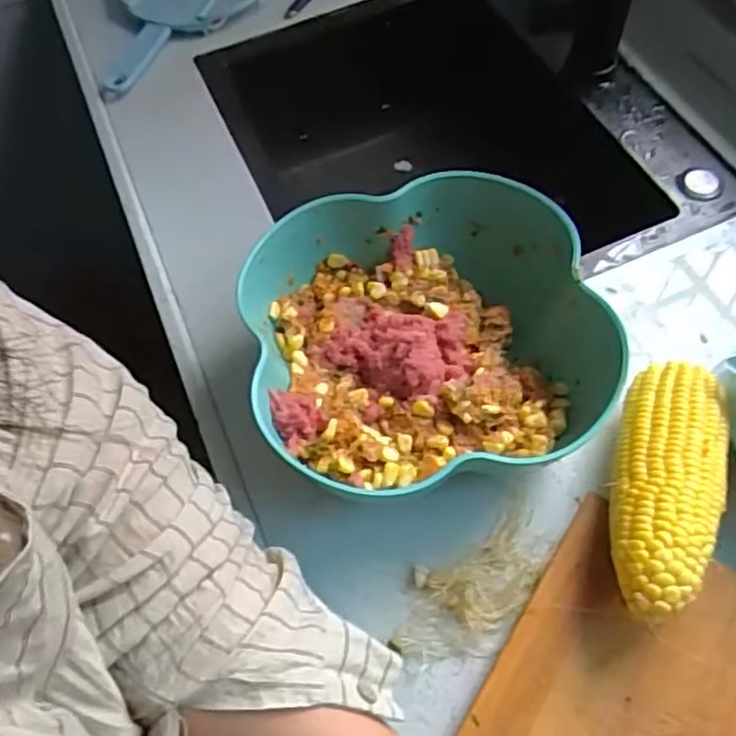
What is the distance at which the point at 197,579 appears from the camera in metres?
0.296

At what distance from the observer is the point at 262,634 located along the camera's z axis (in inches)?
12.01

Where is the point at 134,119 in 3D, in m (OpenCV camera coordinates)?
(-0.248, -0.265, 0.723)

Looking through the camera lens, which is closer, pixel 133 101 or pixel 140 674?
pixel 140 674

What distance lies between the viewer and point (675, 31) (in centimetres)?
67.0

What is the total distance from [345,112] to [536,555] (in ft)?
2.016

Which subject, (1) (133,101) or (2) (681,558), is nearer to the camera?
(2) (681,558)

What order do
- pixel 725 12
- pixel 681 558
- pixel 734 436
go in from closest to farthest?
pixel 681 558 → pixel 734 436 → pixel 725 12

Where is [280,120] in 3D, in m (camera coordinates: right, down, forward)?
(-0.111, -0.312, 0.856)

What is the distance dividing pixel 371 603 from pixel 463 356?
0.605 feet

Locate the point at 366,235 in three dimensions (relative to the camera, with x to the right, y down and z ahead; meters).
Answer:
(-0.001, -0.104, 0.532)

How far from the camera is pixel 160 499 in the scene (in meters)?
0.298

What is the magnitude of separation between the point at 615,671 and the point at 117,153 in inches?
25.10

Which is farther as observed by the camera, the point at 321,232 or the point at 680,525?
the point at 321,232

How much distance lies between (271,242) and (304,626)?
0.943ft

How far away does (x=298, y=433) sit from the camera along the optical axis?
0.446m

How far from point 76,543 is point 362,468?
192 millimetres

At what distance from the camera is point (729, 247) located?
0.580 metres

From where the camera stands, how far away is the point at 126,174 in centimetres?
68.7

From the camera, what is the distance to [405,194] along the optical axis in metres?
0.520

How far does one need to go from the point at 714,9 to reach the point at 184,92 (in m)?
0.532

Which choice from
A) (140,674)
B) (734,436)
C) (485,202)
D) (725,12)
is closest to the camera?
(140,674)

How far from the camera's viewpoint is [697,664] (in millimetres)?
399
